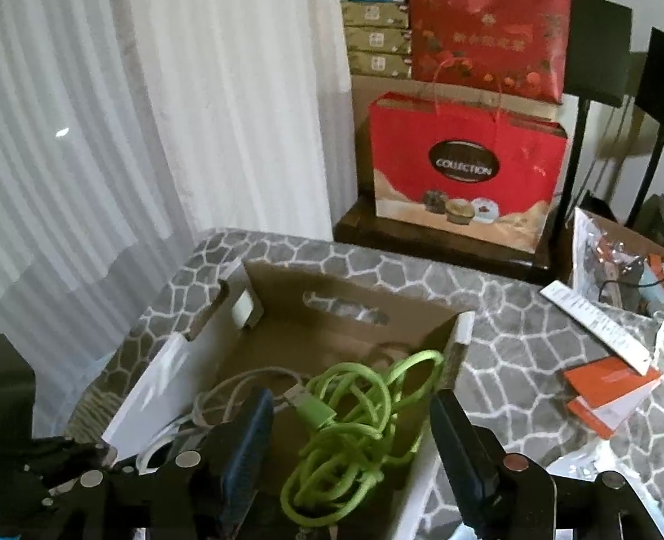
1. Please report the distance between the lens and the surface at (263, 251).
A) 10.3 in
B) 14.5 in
B
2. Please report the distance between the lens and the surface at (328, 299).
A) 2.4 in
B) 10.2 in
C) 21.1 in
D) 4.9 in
B
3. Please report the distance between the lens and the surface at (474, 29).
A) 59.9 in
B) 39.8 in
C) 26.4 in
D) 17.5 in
D
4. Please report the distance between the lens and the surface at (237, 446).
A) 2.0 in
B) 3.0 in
B
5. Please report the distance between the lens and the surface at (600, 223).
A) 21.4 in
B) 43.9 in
A
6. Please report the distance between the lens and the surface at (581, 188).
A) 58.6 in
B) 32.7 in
B
